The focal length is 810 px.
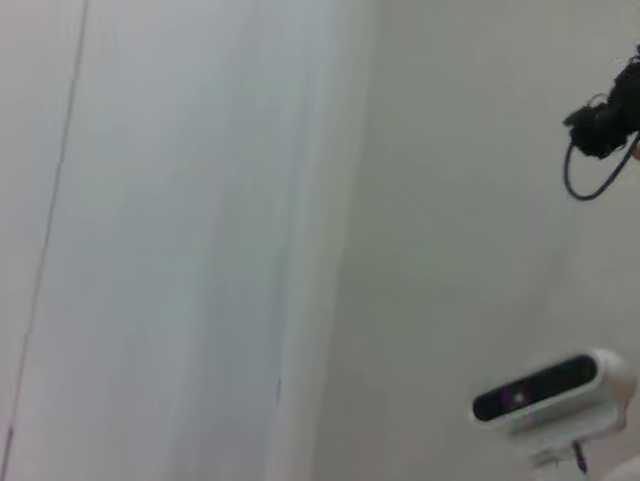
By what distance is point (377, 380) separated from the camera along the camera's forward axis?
1.781 meters

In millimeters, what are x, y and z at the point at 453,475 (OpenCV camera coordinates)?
(279, 493, 1729)

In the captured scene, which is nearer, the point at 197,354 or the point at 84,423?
the point at 84,423

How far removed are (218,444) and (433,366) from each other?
73.8 cm

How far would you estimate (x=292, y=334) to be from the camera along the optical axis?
4.770 feet

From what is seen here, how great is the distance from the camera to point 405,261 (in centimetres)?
180.3

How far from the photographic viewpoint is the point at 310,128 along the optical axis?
1.401 metres

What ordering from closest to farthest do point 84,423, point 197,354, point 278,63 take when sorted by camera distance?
point 84,423, point 197,354, point 278,63

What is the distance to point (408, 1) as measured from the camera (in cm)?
187.4

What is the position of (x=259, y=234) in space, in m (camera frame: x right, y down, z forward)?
(-0.090, -0.009, 1.199)

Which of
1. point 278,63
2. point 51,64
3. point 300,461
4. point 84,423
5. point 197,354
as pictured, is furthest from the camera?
point 300,461

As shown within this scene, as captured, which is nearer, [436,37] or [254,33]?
[254,33]

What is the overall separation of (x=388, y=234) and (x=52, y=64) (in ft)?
4.065

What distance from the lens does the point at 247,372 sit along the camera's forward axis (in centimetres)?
122.4

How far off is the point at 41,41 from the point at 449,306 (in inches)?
50.69

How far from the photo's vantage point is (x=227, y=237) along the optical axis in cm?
106.7

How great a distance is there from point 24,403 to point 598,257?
1.355 meters

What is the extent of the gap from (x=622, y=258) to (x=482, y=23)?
59.8 cm

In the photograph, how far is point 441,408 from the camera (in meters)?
1.750

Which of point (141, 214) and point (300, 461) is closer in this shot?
point (141, 214)

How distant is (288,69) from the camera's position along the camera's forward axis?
1240 mm

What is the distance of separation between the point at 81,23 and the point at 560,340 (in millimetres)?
1322

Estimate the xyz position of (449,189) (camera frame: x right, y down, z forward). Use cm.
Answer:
(28.6, -11.4, 180.4)
